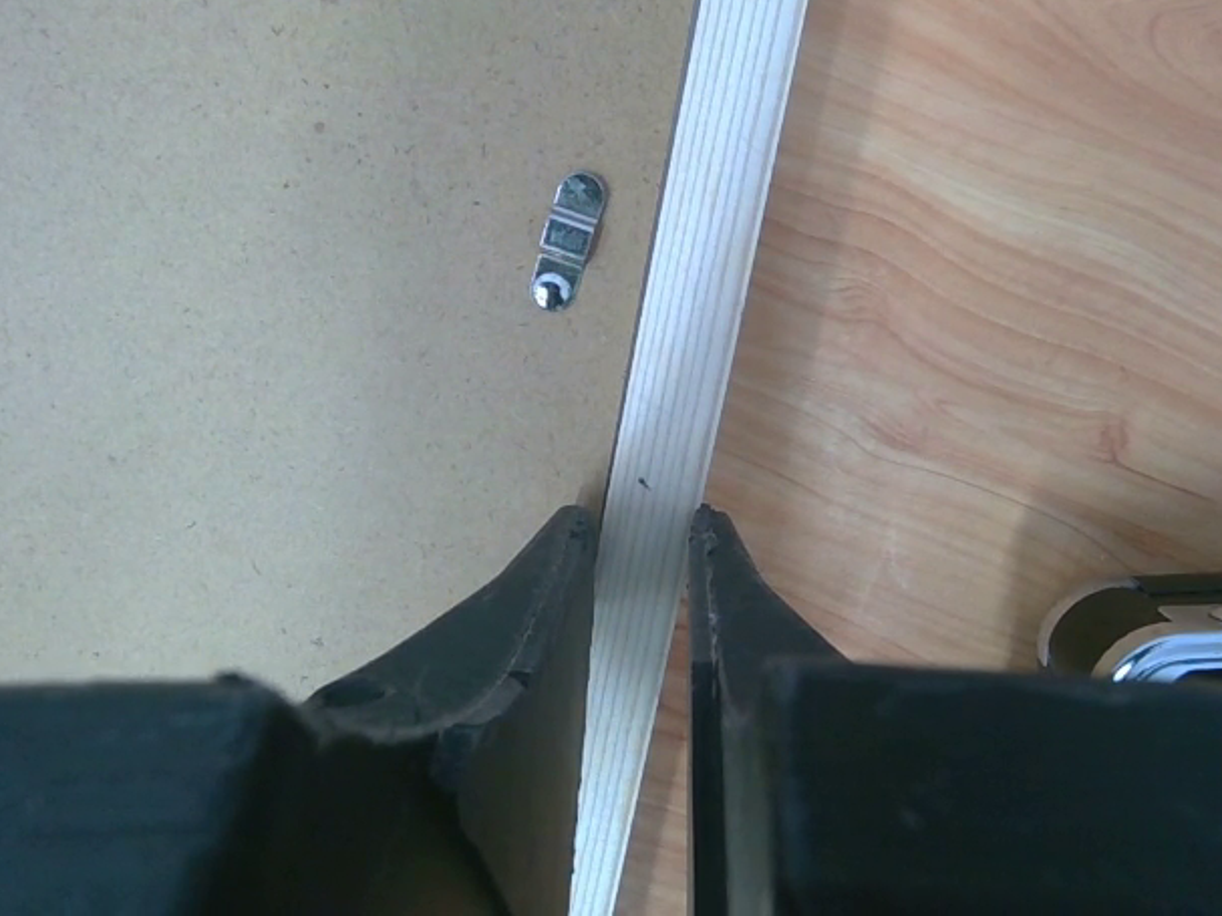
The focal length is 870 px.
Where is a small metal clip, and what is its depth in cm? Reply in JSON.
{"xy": [580, 196], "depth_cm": 13.9}
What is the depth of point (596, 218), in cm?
13.9
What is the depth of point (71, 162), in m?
0.140
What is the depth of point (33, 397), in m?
0.149
